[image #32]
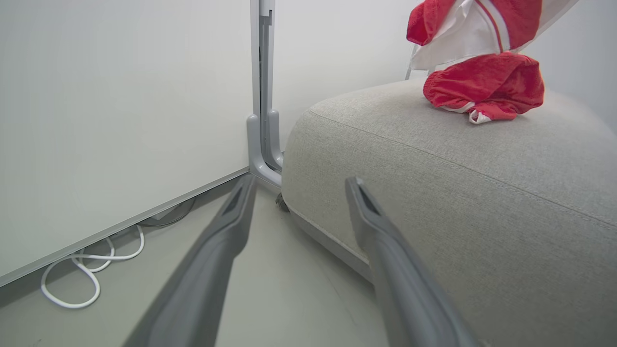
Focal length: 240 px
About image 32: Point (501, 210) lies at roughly 25.5 cm from the camera.
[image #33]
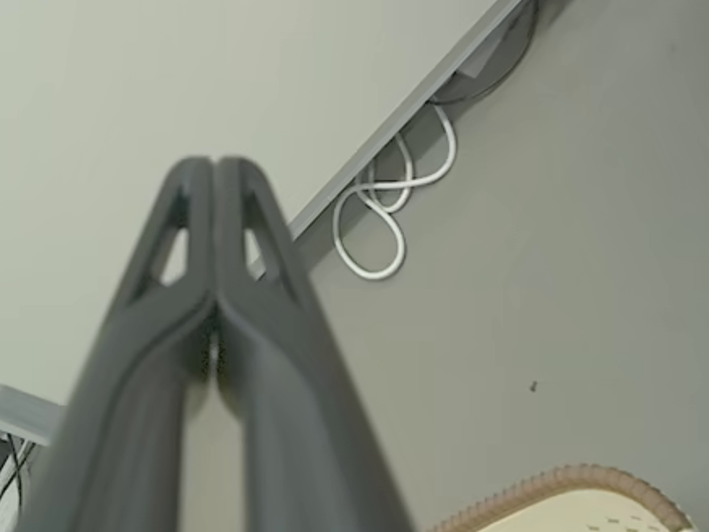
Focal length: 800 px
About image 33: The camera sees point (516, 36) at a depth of 83.8 cm.
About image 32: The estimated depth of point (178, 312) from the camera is 5.3 cm.
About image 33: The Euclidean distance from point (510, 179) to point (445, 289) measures 12.1 cm.
